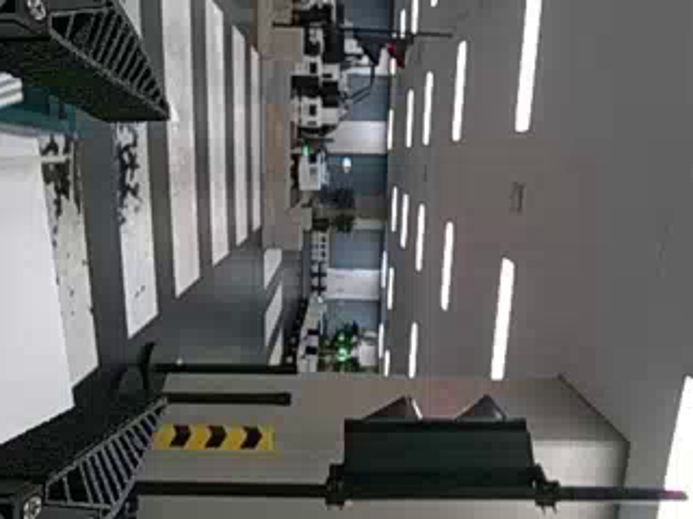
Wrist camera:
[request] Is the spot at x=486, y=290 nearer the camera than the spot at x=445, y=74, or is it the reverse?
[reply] The spot at x=486, y=290
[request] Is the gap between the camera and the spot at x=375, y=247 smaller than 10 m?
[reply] Nope
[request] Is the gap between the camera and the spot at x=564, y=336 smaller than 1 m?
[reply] Nope
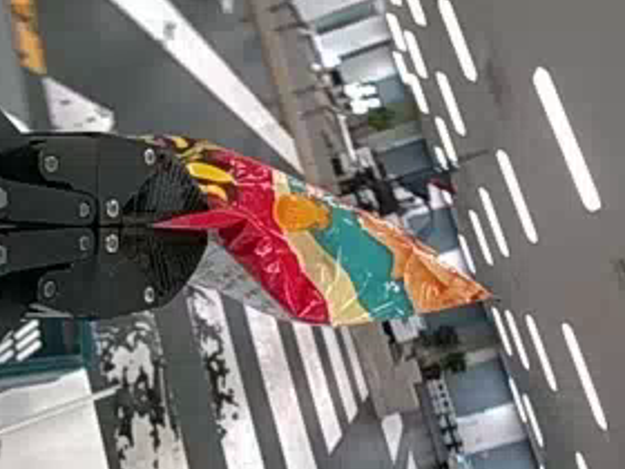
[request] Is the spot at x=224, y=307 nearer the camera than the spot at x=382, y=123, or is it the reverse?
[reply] The spot at x=224, y=307
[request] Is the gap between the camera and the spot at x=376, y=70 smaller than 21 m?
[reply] Yep
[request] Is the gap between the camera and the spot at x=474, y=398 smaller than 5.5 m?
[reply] Nope
